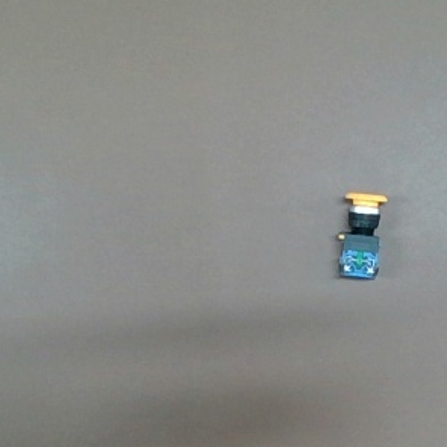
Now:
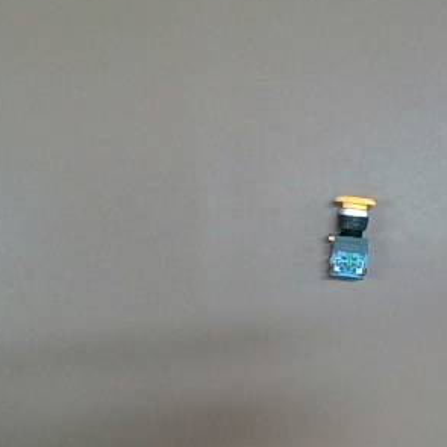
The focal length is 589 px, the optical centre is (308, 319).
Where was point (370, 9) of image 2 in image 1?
out of view
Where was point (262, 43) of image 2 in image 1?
[270, 36]
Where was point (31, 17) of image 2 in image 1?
[40, 19]
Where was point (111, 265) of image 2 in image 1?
[122, 266]
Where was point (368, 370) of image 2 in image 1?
[382, 371]
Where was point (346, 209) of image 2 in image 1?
[356, 207]
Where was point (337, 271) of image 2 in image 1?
[347, 271]
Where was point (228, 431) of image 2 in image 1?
[239, 432]
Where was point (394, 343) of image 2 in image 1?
[409, 343]
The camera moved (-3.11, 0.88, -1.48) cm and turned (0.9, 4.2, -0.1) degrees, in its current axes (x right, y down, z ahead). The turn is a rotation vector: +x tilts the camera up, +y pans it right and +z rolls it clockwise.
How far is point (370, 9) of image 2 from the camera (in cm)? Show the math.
Same point in image 1: out of view, so can't triangulate
Depth ~ 56.0 cm
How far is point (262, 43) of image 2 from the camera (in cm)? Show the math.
Same point in image 1: (270, 36)
Lens distortion: small
Corrected for the turn = (270, 36) rotated by (-0.9, -4.2, 0.1) degrees = (227, 45)
Shift in x = 227 - 262 = -35 px
Pixels from centre = 227 - 308 = -81 px
Depth = (focal length * move right - pixels from centre * move ahead) / shift = (589 * (-3.11) - (-81) * (-1.48)) / (-35) = (-1831.79 - 119.88) / (-35) = -1951.67 / (-35) = 55.8 cm
